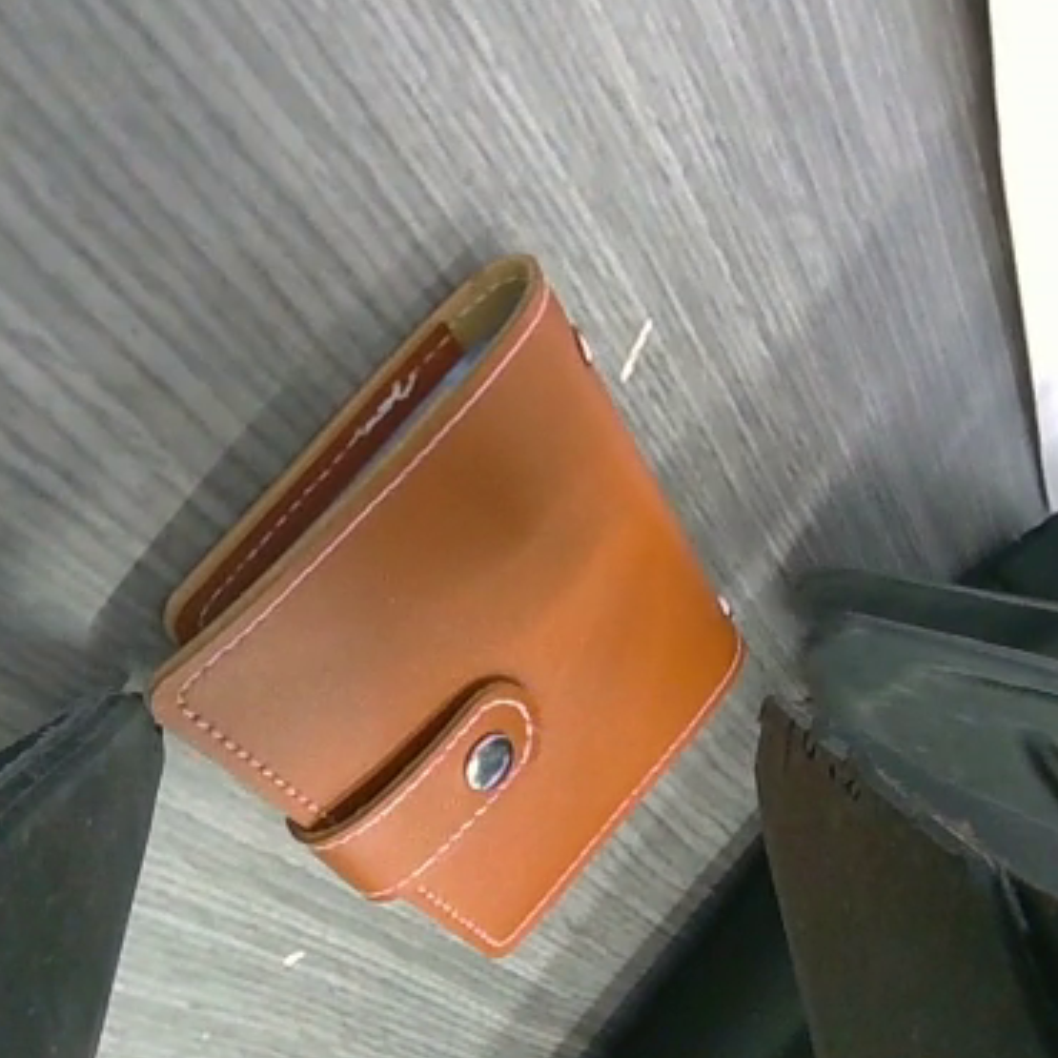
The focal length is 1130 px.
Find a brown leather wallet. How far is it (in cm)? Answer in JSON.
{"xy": [458, 639], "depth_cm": 16.6}
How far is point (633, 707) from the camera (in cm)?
20.2
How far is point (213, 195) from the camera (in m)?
0.132
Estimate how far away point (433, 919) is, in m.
0.193
